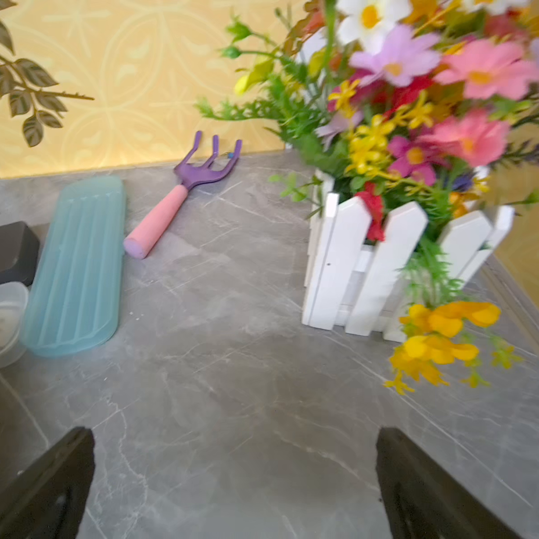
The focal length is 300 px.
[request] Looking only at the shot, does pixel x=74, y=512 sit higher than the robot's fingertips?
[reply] no
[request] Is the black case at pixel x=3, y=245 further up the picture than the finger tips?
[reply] yes
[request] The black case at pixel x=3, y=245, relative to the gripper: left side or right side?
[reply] left
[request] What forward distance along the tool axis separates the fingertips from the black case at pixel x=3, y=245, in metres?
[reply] about 0.22 m
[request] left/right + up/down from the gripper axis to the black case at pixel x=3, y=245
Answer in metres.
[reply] left by 0.23 m and down by 0.03 m
